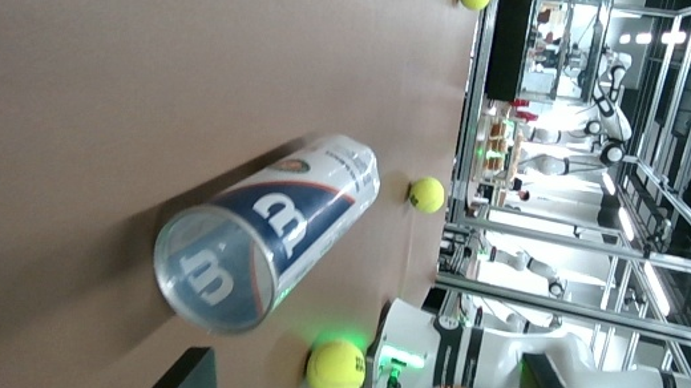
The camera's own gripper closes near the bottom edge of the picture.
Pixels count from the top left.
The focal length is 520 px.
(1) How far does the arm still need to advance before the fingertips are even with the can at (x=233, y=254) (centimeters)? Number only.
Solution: 12.0
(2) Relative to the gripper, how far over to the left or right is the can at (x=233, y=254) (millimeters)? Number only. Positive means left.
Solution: 82
